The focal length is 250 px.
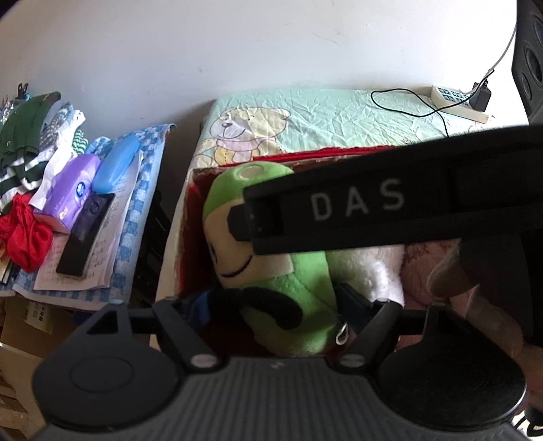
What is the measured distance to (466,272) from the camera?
76 mm

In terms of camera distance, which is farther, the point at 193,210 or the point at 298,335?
the point at 193,210

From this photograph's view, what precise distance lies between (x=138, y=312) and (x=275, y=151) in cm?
34.5

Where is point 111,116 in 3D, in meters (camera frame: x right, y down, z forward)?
(-0.457, -0.296, 0.529)

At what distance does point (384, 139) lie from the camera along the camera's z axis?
40.7 centimetres

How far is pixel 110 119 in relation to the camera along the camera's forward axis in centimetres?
53.4

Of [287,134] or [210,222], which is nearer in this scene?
[210,222]

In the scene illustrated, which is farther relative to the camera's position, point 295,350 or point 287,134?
point 287,134

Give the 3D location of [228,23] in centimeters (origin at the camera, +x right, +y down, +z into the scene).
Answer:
(-10.6, -41.8, 39.2)

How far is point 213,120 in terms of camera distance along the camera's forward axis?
0.468 m

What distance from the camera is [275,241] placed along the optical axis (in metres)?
0.066

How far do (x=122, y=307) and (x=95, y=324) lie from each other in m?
0.015

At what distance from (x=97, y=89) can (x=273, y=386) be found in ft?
2.401

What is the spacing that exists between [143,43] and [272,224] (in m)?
0.601

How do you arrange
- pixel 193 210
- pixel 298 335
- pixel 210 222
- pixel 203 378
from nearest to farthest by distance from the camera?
pixel 203 378
pixel 298 335
pixel 210 222
pixel 193 210

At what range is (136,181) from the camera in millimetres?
395

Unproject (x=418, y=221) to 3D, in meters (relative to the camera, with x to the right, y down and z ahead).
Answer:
(0.028, -0.001, 0.045)

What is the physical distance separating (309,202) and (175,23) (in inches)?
22.43

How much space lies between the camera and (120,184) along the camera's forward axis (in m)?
0.394

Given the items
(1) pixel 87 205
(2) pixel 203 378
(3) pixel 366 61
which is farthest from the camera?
(3) pixel 366 61

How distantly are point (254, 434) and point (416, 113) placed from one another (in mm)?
604

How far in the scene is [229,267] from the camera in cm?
13.1

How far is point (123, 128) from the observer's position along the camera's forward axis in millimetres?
568
